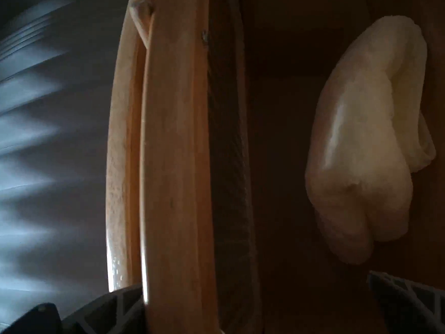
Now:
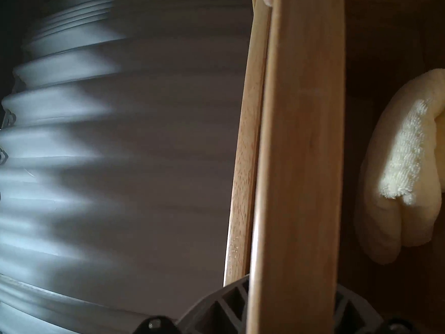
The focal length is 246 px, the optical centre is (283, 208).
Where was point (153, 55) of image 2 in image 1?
[94, 65]
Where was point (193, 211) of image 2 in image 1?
hidden
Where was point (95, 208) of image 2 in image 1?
[55, 237]
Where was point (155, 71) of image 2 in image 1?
[98, 81]
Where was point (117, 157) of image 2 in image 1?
[70, 179]
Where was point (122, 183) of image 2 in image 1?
[78, 206]
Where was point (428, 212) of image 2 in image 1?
[394, 200]
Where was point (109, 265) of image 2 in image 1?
[80, 295]
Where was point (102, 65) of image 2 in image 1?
[45, 85]
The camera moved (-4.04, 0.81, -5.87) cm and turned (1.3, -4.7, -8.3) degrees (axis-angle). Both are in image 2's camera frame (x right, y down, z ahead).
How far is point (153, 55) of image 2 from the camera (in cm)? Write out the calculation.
Same point in image 1: (94, 65)
Lens distortion: too large to triangulate
Estimated depth ≈ 108.2 cm
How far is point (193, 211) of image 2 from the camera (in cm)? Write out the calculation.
Same point in image 1: hidden, so can't triangulate
Estimated depth ≈ 103.8 cm
